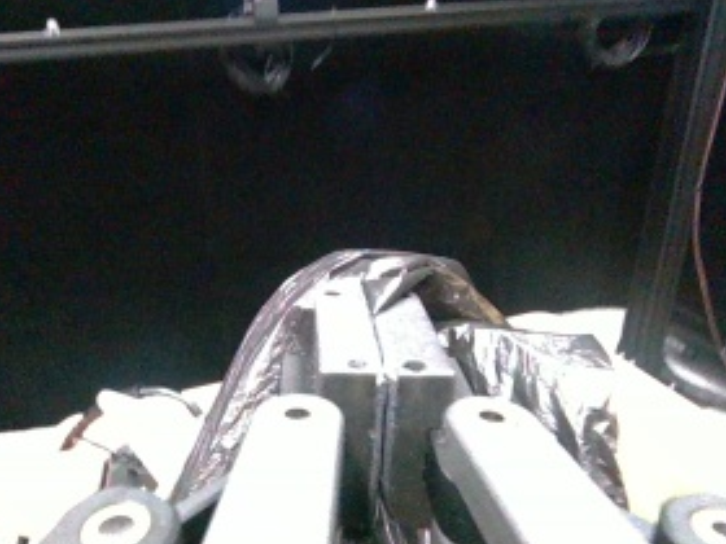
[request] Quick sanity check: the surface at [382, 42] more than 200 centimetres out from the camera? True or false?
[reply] false
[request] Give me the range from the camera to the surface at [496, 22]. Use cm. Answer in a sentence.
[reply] I'd estimate 114.8 centimetres.
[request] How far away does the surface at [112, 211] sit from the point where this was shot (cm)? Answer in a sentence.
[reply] It's about 109.7 centimetres away.
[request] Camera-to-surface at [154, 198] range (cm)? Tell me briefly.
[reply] Maybe 111.6 centimetres.
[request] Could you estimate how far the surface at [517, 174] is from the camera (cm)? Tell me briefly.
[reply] Roughly 141.0 centimetres.
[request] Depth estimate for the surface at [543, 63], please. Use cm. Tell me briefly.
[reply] About 131.7 centimetres.
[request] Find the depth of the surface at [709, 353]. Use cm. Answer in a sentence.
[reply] The camera is 162.1 centimetres from the surface at [709, 353].
